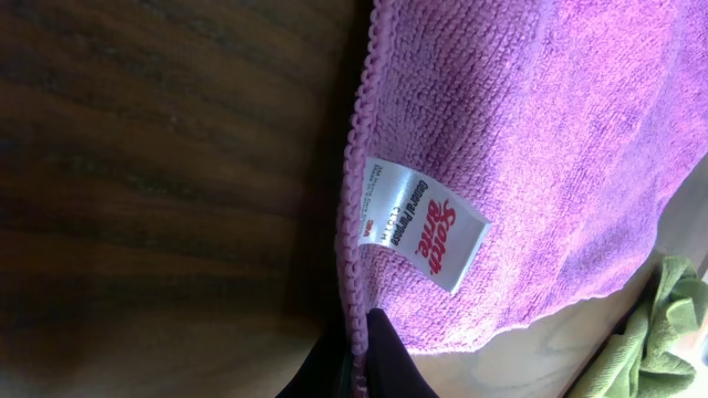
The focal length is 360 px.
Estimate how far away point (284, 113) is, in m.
0.065
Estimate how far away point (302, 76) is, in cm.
6.4
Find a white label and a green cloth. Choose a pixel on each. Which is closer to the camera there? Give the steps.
White label: pixel (422, 221), depth ≈ 8.4 cm
Green cloth: pixel (635, 369), depth ≈ 36.7 cm
Depths: 8.4 < 36.7
Closer: white label
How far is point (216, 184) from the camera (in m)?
0.062
